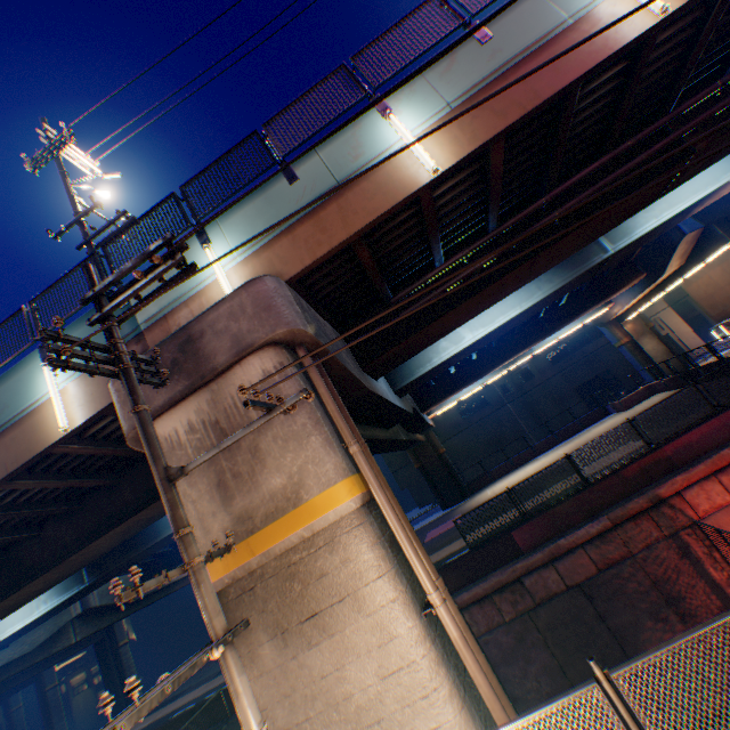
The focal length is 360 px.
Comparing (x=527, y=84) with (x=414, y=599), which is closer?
(x=414, y=599)

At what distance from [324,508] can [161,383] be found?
3.43 meters

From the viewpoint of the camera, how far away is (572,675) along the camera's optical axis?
11953mm

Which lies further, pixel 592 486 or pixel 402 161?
pixel 592 486

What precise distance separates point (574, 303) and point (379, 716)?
26.3 meters

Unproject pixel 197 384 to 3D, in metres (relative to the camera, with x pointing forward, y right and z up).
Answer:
(6.89, -3.16, -0.38)

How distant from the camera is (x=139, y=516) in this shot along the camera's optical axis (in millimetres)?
11953

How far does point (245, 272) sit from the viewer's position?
321 inches

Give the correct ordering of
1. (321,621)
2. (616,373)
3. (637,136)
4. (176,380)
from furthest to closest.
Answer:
(616,373) > (637,136) > (176,380) > (321,621)

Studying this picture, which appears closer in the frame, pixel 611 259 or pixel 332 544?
pixel 332 544

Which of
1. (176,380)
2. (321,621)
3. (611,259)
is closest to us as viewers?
(321,621)

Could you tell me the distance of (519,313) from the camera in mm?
15180

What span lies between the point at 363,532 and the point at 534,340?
2331 cm

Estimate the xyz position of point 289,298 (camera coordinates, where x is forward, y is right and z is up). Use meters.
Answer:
(7.29, -1.51, 1.33)

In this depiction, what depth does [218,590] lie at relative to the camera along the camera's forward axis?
20.3 feet

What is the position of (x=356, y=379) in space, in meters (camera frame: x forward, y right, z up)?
(9.05, -0.21, -0.35)

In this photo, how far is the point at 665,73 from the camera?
28.6 feet

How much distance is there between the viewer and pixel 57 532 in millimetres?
12195

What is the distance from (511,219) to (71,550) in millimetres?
17041

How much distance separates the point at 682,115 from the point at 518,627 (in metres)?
16.3

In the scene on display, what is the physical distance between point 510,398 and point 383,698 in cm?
4426

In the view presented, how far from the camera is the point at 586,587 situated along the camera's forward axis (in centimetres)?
1230

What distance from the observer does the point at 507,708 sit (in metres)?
5.63
